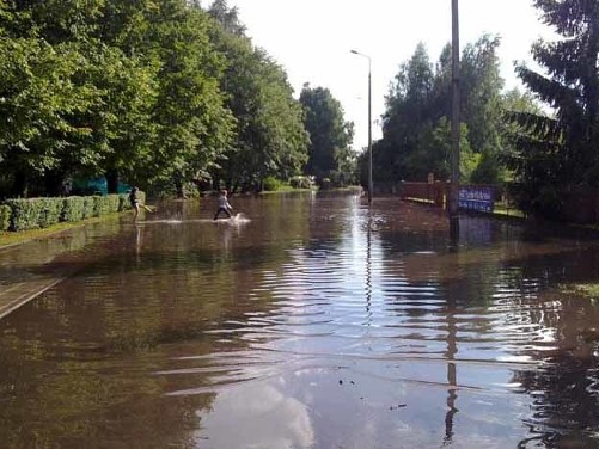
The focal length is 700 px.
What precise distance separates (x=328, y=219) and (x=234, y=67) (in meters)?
43.2

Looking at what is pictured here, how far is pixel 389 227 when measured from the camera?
26621mm

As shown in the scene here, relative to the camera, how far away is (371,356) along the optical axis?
723 centimetres

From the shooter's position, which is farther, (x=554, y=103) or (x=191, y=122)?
(x=191, y=122)

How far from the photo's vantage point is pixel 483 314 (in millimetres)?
9317

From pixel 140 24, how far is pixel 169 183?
57.3 feet

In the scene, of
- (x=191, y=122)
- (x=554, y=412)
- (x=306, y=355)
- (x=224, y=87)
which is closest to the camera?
(x=554, y=412)

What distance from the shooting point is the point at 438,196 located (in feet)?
147

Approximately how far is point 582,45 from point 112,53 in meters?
19.8

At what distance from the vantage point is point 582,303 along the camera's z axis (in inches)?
393

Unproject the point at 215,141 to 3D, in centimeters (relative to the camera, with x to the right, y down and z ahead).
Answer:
(-656, -651, 5531)

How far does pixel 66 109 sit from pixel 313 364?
18.1m

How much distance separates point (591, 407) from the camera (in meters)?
5.49

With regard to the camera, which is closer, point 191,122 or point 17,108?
point 17,108

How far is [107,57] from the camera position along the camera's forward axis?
31172 millimetres

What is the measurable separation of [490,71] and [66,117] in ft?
169

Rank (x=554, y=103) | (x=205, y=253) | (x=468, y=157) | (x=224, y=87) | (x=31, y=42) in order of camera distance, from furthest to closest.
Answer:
(x=224, y=87) > (x=468, y=157) > (x=554, y=103) > (x=31, y=42) > (x=205, y=253)

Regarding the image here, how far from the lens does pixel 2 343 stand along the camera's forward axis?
26.0 feet

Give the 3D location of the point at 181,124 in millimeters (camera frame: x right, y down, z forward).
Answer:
(-7303, -6162, 43603)

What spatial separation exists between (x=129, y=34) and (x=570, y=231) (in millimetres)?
25541

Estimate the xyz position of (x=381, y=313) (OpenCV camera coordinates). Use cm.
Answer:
(111, 120, 948)

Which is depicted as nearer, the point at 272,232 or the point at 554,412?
the point at 554,412

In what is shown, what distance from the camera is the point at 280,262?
1539cm
